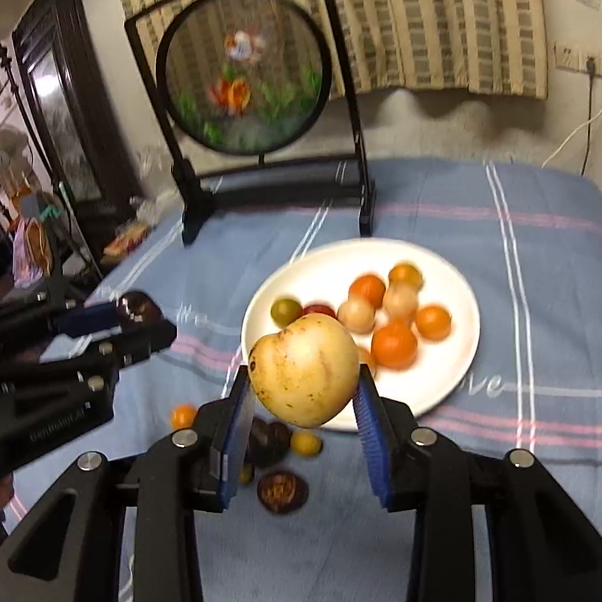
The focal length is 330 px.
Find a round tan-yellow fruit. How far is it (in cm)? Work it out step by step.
Location: (302, 370)
Edge pixels: (259, 398), (356, 347)
Span in pixels = sqrt((356 - 259)**2 + (398 - 347)**2) = 110 px
True span ~ 3.6 cm
Depth = focal length * true span / span in pixels = 330 * 3.6 / 110 = 10.8 cm
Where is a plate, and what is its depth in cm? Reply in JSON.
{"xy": [320, 277], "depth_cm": 43.2}
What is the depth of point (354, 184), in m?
0.527
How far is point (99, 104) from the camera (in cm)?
119.2
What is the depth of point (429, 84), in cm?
79.4
